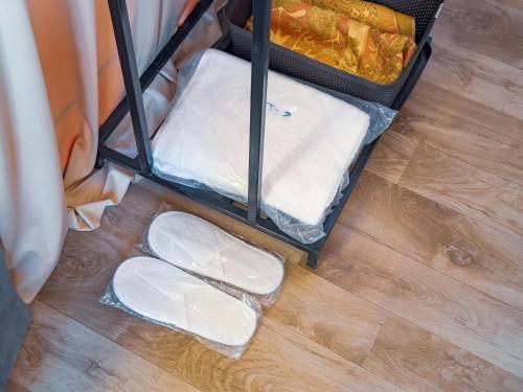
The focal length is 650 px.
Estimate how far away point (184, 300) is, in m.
1.174
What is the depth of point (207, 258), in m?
1.225
